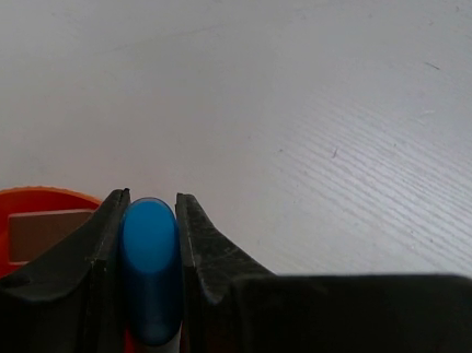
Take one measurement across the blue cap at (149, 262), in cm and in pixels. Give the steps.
Actual span ≈ 4.0 cm
Opposite edges: (145, 198), (156, 344)
Apparent span = √((156 − 145)² + (344 − 198)²) = 146 px
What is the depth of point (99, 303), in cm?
6.8
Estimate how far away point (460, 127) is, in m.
0.269
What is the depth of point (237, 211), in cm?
27.2
